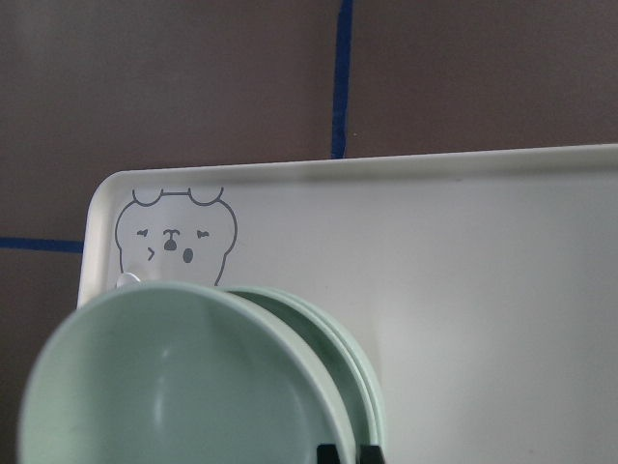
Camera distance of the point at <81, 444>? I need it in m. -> Approx. 0.197 meters.
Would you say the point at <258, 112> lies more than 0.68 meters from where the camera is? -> No.
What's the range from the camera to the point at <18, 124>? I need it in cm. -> Approx. 42.2 centimeters.
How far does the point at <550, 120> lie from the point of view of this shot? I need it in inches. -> Approx. 9.0 inches.
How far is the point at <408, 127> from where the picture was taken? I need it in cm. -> Approx. 26.1 centimeters.
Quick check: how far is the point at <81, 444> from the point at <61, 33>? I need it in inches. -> Approx. 14.7 inches.
